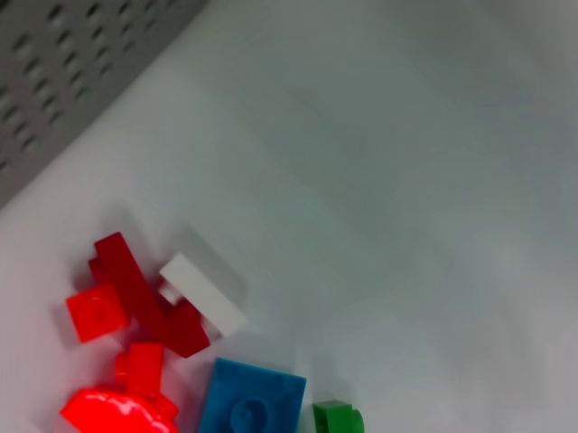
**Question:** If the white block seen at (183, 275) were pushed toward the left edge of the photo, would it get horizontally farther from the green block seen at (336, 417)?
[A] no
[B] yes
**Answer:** [B]

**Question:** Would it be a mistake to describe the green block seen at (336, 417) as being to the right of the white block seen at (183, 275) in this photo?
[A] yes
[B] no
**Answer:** [B]

